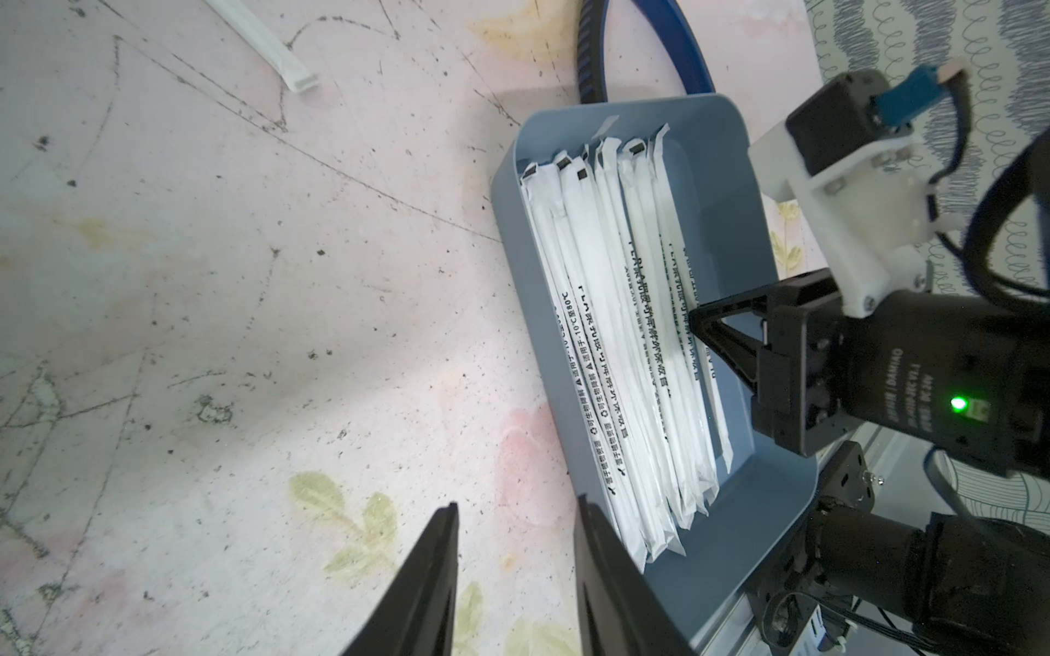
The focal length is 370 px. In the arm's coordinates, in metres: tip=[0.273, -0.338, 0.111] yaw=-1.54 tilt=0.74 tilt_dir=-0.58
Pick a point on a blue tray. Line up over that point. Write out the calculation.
Blue tray: pixel (771, 481)
Where the gripper would land: (429, 452)
Gap right in the picture ≈ 0.253 m
Gap up in the picture ≈ -0.043 m
Picture right, in the arm's axes = (cos(yaw), sin(yaw)) = (cos(-1.54), sin(-1.54)) = (0.031, -1.000)
Picture up, in the arm's axes = (-sin(yaw), cos(yaw)) = (1.000, 0.031)
Move = gap right × picture right + gap up × picture up = 0.253 × (0.031, -1.000) + (-0.043) × (1.000, 0.031) = (-0.035, -0.254) m
Goal = tip + move = (0.273, -0.338) + (-0.035, -0.254) = (0.238, -0.592) m
Distance to move = √((-0.035)² + (-0.254)²) = 0.256 m
Lined up before moving (within 0.02 m)? 0.256 ≥ 0.02, so no
